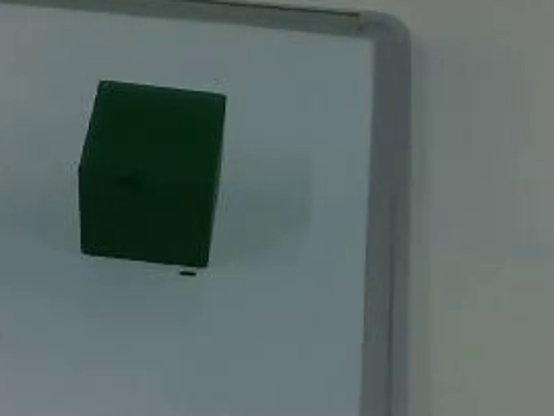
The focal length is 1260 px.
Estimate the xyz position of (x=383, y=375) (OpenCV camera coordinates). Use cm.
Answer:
(3.8, 6.0, 45.2)

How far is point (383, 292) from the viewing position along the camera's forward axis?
47.8 centimetres

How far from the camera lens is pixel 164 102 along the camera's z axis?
0.47 m

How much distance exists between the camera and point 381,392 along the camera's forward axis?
44.7 cm

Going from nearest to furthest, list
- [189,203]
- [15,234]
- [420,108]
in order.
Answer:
[189,203] → [15,234] → [420,108]

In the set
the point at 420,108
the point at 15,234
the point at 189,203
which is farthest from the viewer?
the point at 420,108

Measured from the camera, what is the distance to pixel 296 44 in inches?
22.62

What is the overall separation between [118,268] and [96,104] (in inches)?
2.47

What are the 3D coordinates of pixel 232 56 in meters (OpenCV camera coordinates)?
(-0.020, -0.068, 0.566)

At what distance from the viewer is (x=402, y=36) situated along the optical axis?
22.92 inches

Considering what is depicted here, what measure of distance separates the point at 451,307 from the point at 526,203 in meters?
0.07

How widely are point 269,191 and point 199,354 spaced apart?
8.7 cm

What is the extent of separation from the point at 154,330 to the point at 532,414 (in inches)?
5.38

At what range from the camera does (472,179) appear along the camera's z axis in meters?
0.53

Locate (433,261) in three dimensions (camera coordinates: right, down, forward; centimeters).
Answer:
(6.0, 2.1, 49.3)

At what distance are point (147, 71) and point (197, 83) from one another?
23 millimetres

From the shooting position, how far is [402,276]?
19.11 inches

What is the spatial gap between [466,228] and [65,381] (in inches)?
6.77

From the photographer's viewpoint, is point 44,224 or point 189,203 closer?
point 189,203

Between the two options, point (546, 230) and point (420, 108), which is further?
point (420, 108)

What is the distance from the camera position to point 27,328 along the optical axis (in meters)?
0.46

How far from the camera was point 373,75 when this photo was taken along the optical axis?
56.3 cm
